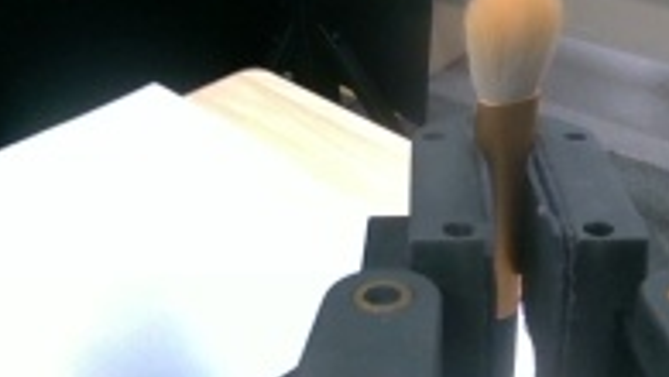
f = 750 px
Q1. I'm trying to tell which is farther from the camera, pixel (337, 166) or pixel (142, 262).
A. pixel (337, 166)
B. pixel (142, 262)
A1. A

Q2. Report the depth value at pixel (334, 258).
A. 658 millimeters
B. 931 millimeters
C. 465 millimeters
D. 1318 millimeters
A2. C

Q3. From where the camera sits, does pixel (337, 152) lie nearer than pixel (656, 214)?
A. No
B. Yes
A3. B

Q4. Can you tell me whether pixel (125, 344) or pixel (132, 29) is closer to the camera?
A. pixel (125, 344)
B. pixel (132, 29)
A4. A

